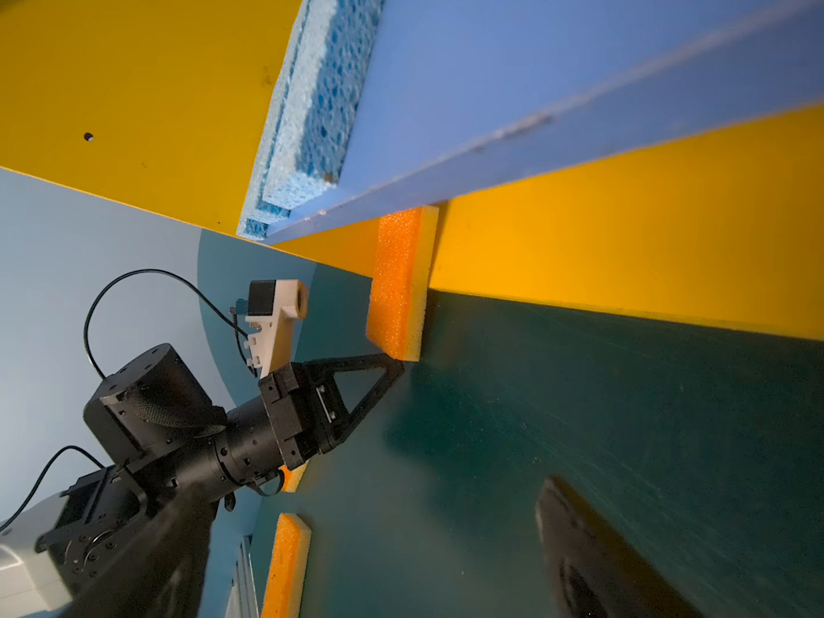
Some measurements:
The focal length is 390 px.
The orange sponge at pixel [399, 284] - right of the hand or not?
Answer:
yes
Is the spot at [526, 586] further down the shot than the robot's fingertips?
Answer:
Yes.
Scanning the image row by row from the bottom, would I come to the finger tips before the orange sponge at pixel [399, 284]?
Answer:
Yes.
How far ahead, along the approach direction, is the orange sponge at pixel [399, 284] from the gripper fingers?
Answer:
21.8 cm ahead.
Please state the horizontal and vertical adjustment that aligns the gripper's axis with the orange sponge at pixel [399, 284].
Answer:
It's 3.1 cm right and 5.9 cm down.
